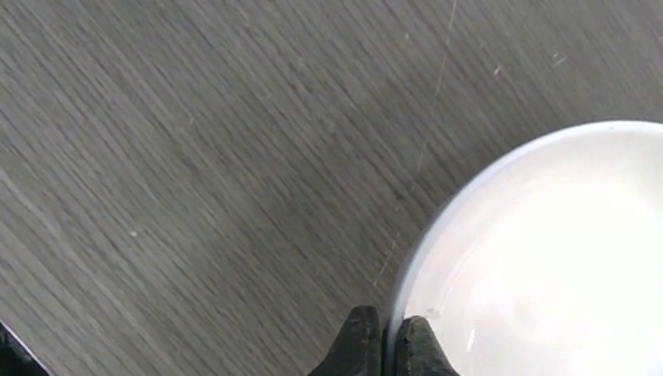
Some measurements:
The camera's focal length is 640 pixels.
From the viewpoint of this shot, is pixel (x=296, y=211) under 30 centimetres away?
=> yes
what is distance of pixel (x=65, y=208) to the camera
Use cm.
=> Somewhere near 20.3 centimetres.
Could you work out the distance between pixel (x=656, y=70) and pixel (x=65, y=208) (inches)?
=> Approximately 8.0 inches.
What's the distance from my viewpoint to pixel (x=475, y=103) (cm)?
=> The depth is 21.6 centimetres.
